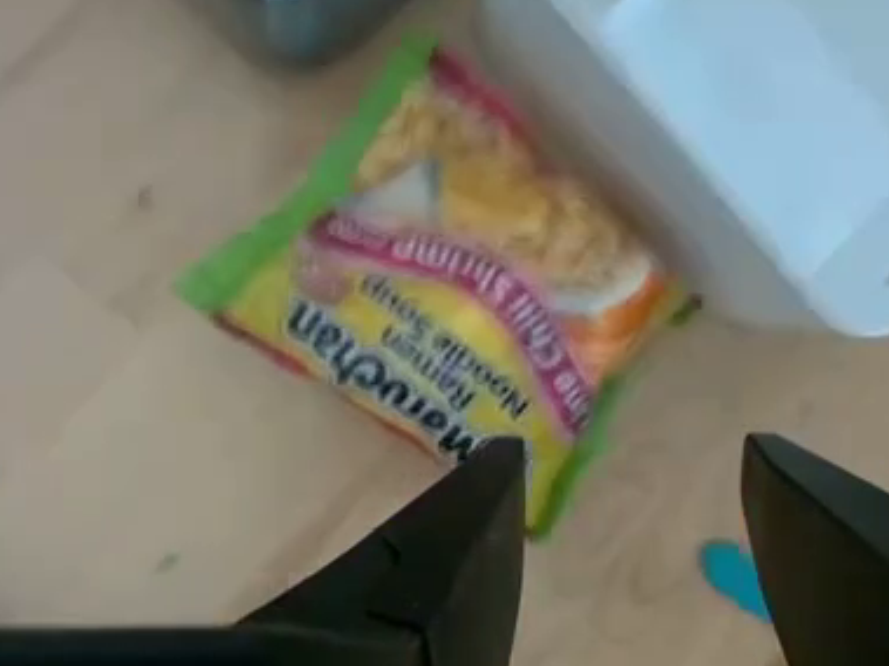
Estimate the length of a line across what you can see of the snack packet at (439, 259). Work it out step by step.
True size: about 12.7 cm
Edges: (310, 173), (618, 379)
Size in the image = sqrt((618 - 310)^2 + (379 - 173)^2) = 371 px
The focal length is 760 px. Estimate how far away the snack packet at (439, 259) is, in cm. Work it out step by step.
Depth = focal length * true size / size in the image = 760 * 12.7 / 371 = 26.0 cm
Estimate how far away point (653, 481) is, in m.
0.303
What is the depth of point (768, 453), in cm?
9.7
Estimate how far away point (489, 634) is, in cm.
8.1
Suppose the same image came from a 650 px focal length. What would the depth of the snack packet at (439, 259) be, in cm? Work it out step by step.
Depth = focal length * true size / size in the image = 650 * 12.7 / 371 = 22.3 cm
